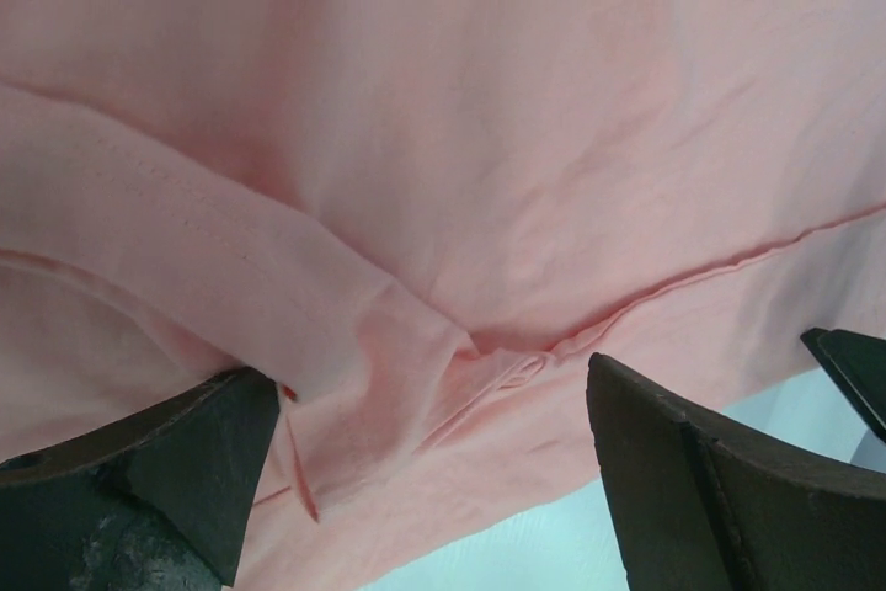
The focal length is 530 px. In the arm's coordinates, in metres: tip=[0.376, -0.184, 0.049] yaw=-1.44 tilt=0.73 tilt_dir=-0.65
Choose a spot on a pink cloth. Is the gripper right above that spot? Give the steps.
Pink cloth: pixel (393, 200)
Where the gripper would land: (384, 324)
Gap right in the image ≈ 0.006 m
Gap up in the image ≈ 0.040 m
Image right, in the arm's axes = (cos(yaw), sin(yaw)) = (cos(-1.44), sin(-1.44)) = (0.130, -0.991)
Image up, in the arm's axes = (-sin(yaw), cos(yaw)) = (0.991, 0.130)
Move = gap right · image right + gap up · image up = 0.006 · (0.130, -0.991) + 0.040 · (0.991, 0.130) = (0.040, -0.001) m
New position = tip + move = (0.376, -0.184) + (0.040, -0.001) = (0.416, -0.185) m
Distance to move = √(0.040² + (-0.001)²) = 0.040 m
Lined up (within 0.02 m)? 0.040 ≥ 0.02, so no
